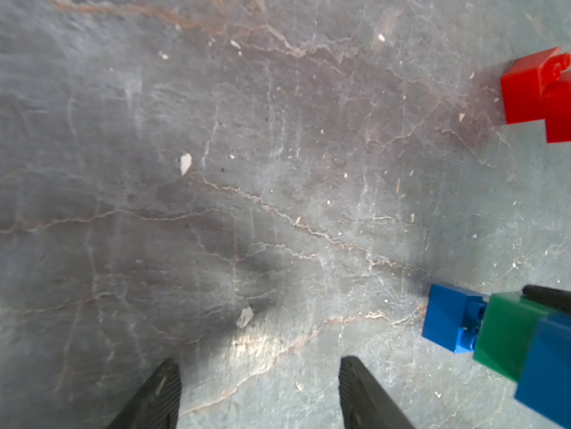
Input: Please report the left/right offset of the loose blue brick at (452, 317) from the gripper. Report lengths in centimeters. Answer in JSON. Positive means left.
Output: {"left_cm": -11.4}
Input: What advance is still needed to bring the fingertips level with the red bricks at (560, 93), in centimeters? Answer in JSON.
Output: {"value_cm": 11.3}
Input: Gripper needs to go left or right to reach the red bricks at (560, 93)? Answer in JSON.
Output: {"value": "right"}
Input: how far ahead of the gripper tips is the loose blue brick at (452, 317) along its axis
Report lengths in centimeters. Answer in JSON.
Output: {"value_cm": 5.4}
